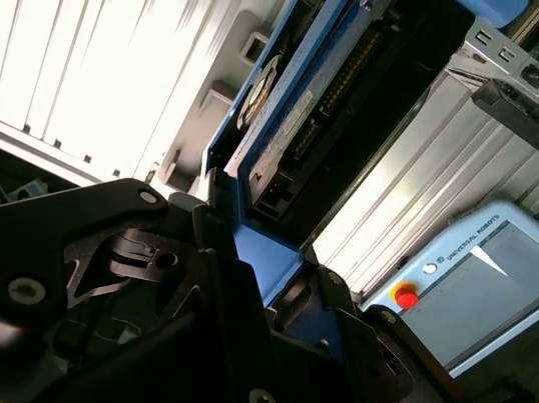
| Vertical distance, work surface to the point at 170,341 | 0.424m |
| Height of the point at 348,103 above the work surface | 0.355m |
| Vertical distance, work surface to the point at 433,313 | 0.035m |
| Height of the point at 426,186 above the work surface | 0.000m |
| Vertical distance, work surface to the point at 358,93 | 0.355m |
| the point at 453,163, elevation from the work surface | 0.000m |
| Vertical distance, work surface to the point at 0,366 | 0.435m |
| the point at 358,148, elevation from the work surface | 0.358m |
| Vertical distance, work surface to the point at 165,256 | 0.386m |
